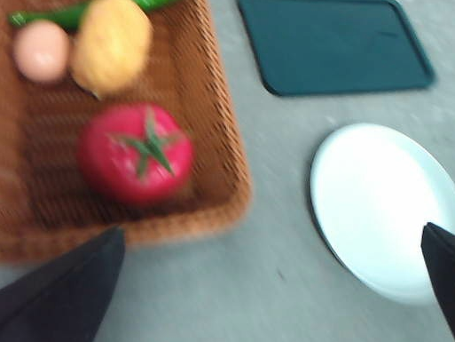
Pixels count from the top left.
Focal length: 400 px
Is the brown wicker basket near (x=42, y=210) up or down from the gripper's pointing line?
You'd move down.

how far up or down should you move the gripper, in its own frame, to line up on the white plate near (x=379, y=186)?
It's 13.9cm down.

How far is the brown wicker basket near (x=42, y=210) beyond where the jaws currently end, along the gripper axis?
17.4cm along the approach axis.

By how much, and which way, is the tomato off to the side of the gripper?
10.3cm left, approximately.

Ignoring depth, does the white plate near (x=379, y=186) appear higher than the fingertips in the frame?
Yes.

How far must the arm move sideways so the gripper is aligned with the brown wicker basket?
About 18.4cm left, I think.

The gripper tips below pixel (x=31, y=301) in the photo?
No.

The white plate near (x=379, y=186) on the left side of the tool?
No

